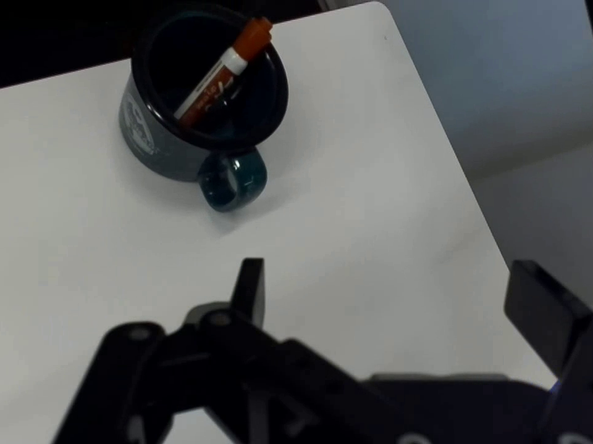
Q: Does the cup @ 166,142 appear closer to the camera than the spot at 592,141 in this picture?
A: Yep.
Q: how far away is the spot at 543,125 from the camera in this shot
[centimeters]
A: Around 111.5 cm.
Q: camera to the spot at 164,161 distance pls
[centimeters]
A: Around 32.6 cm.
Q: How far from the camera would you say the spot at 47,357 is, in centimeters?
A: Around 30.0 cm.
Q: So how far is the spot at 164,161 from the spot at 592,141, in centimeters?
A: Around 106.8 cm.
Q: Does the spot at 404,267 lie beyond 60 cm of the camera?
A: Nope.
